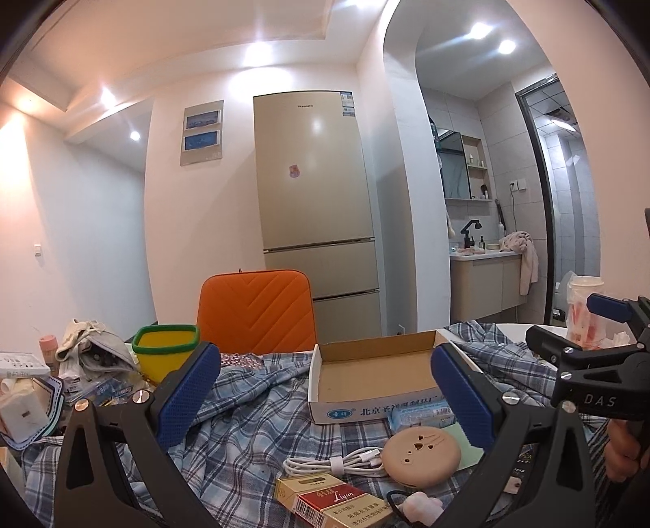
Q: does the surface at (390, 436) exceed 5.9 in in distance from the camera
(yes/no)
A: Yes
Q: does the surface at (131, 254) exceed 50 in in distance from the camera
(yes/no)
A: Yes
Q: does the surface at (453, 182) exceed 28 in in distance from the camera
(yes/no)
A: Yes
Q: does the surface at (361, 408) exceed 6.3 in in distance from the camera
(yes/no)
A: Yes
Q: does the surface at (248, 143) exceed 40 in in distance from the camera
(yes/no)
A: Yes
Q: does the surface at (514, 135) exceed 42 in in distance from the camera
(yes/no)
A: Yes
